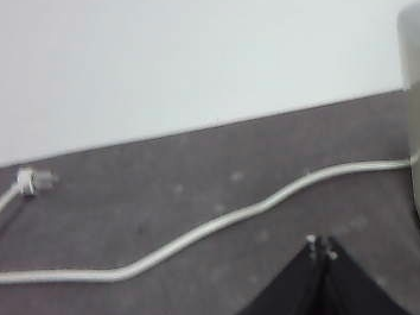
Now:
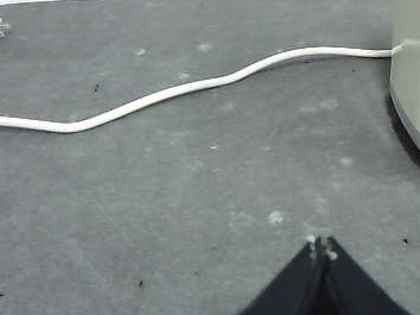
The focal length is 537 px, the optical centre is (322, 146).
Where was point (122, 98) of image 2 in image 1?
[165, 238]
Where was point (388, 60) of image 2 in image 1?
[409, 173]
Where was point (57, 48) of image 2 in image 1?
[102, 193]
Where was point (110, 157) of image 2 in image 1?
[158, 301]
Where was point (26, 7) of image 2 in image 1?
[72, 156]
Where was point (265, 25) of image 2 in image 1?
[290, 148]
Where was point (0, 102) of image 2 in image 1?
[54, 255]
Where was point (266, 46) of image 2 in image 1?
[293, 169]
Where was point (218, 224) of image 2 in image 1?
out of view
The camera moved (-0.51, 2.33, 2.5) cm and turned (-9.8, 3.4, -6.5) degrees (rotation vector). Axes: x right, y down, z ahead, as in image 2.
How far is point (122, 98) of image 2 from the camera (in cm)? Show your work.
In image 1: (165, 238)
Lens distortion: small
Without the rotation = (165, 238) rotated by (9.8, -3.4, 6.5) degrees = (127, 126)
Disparity in y = 126 - 98 = 28 px
Pixels from centre = 126 - 146 = -20 px
Depth = (focal length * move down - pixels from centre * move ahead) / disparity = (537 * 2.33 - (-20) * 2.5) / 28 = (1251.21 - (-50)) / 28 = 1301.21 / 28 = 46.5 cm
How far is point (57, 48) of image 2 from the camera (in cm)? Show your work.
In image 1: (102, 193)
Lens distortion: small
Without the rotation = (102, 193) rotated by (9.8, -3.4, 6.5) degrees = (64, 73)
Disparity in y = 73 - 48 = 25 px
Pixels from centre = 73 - 146 = -73 px
Depth = (focal length * move down - pixels from centre * move ahead) / disparity = (537 * 2.33 - (-73) * 2.5) / 25 = (1251.21 - (-182.5)) / 25 = 1433.71 / 25 = 57.3 cm
